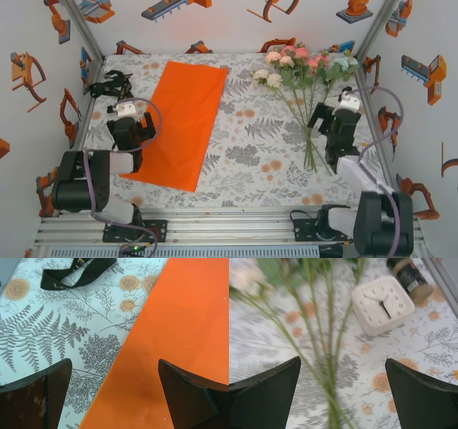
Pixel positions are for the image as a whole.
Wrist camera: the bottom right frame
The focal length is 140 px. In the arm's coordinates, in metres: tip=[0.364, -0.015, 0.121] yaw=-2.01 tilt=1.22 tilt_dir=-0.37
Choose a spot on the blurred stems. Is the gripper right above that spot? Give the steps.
Blurred stems: pixel (329, 347)
Spot straight below the gripper: (353, 373)
Error right in the picture ~ -0.043 m
Error up in the picture ~ 0.049 m
Picture right, in the arm's axes = (cos(yaw), sin(yaw)) = (cos(-2.01), sin(-2.01)) = (-0.425, -0.905)
Picture up, in the arm's axes = (-sin(yaw), cos(yaw)) = (0.905, -0.425)
Move = error right * picture right + error up * picture up = -0.043 * (-0.425, -0.905) + 0.049 * (0.905, -0.425) = (0.063, 0.018) m
Target = tip + move = (0.364, -0.015) + (0.063, 0.018) = (0.427, 0.003) m
Length of the move = sqrt(0.063**2 + 0.018**2) = 0.066 m
Lined up (within 0.02 m)? 0.066 >= 0.02, so no
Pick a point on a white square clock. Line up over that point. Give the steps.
White square clock: pixel (383, 304)
Spot straight below the gripper: (353, 373)
Error right in the picture ~ 0.057 m
Error up in the picture ~ 0.112 m
Picture right, in the arm's axes = (cos(yaw), sin(yaw)) = (cos(-2.01), sin(-2.01)) = (-0.425, -0.905)
Picture up, in the arm's axes = (-sin(yaw), cos(yaw)) = (0.905, -0.425)
Move = error right * picture right + error up * picture up = 0.057 * (-0.425, -0.905) + 0.112 * (0.905, -0.425) = (0.077, -0.099) m
Target = tip + move = (0.364, -0.015) + (0.077, -0.099) = (0.441, -0.114) m
Length of the move = sqrt(0.077**2 + (-0.099)**2) = 0.125 m
Lined up already (within 0.02 m)? 0.125 >= 0.02, so no
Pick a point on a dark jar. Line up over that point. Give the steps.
Dark jar: pixel (407, 277)
Spot straight below the gripper: (353, 373)
Error right in the picture ~ 0.105 m
Error up in the picture ~ 0.163 m
Picture right, in the arm's axes = (cos(yaw), sin(yaw)) = (cos(-2.01), sin(-2.01)) = (-0.425, -0.905)
Picture up, in the arm's axes = (-sin(yaw), cos(yaw)) = (0.905, -0.425)
Move = error right * picture right + error up * picture up = 0.105 * (-0.425, -0.905) + 0.163 * (0.905, -0.425) = (0.103, -0.164) m
Target = tip + move = (0.364, -0.015) + (0.103, -0.164) = (0.467, -0.179) m
Length of the move = sqrt(0.103**2 + (-0.164)**2) = 0.194 m
Lined up already (within 0.02 m)? 0.194 >= 0.02, so no
